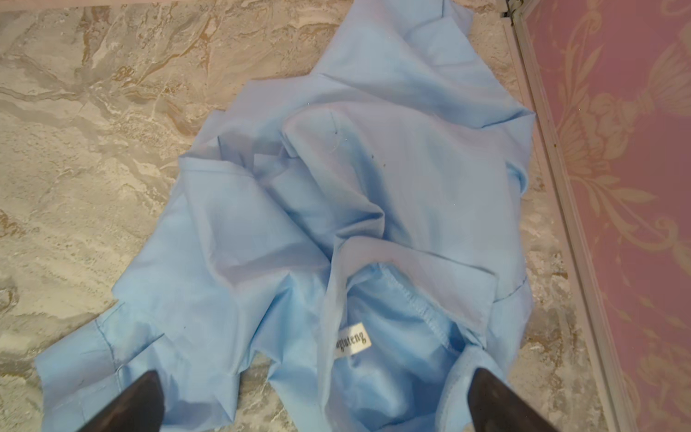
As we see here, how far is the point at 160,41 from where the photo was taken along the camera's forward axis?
0.324 metres

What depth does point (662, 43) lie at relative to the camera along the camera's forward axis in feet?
0.949

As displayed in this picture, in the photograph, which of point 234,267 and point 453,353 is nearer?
point 234,267

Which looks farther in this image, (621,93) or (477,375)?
(621,93)

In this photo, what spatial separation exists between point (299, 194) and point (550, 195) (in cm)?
26.8

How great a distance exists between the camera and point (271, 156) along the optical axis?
24.5 cm

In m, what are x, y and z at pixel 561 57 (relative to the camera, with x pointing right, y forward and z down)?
(0.246, 0.386, -0.173)

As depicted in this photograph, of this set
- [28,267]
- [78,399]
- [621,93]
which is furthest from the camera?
[621,93]

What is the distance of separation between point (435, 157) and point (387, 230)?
0.058 meters

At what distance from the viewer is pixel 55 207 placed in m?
0.272

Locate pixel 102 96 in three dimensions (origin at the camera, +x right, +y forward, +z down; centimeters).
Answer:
(-26.1, 30.3, -12.0)

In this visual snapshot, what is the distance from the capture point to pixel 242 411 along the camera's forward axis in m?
0.252

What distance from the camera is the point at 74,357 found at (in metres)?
0.237

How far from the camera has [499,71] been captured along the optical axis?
1.175ft

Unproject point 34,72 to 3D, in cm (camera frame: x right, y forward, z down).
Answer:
(-34.0, 30.0, -14.6)

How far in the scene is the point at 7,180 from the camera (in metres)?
0.272

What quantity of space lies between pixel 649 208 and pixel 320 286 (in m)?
0.306

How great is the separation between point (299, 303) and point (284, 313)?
1.5cm

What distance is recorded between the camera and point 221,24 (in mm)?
338

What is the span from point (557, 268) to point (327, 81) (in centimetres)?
26.4

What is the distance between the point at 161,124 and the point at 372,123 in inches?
8.97

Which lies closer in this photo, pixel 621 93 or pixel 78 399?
pixel 78 399

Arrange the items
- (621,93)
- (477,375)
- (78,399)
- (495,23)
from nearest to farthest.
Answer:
(477,375) → (78,399) → (621,93) → (495,23)
